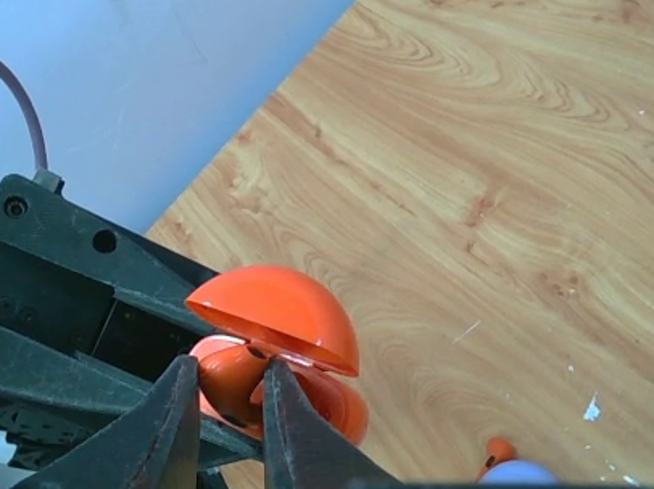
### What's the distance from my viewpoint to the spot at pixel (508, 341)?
The spot at pixel (508, 341) sits about 41.2 cm away.

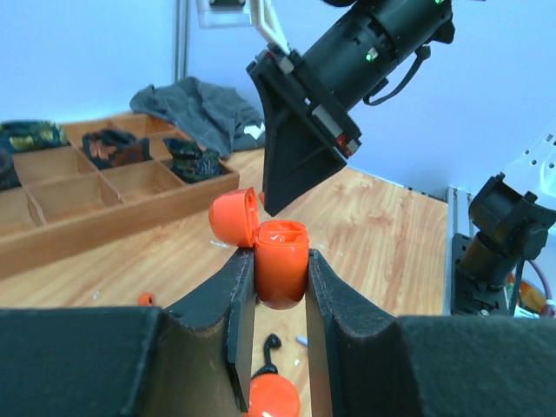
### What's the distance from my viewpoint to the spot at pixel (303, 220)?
The spot at pixel (303, 220) sits about 53.8 cm away.

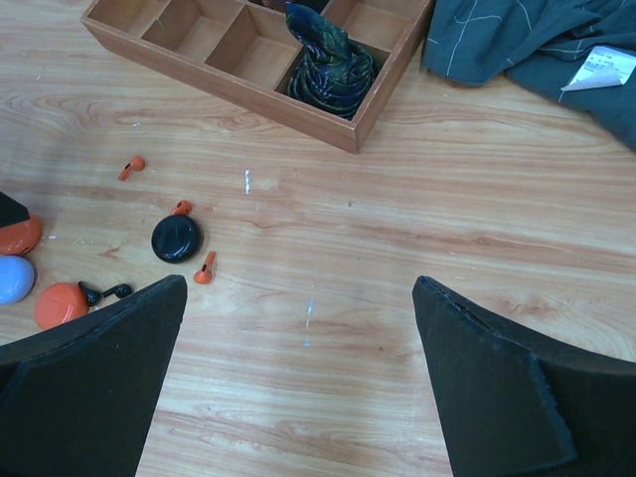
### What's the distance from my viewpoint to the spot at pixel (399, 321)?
The spot at pixel (399, 321) sits about 33.7 cm away.

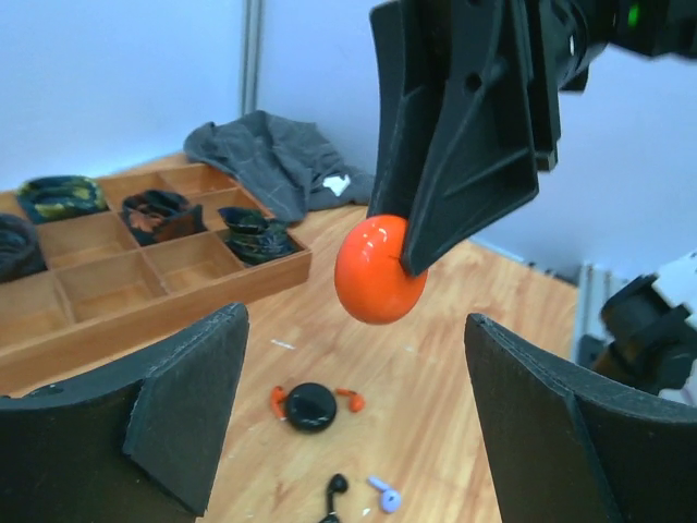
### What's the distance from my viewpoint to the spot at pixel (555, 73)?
The spot at pixel (555, 73) sits about 20.6 cm away.

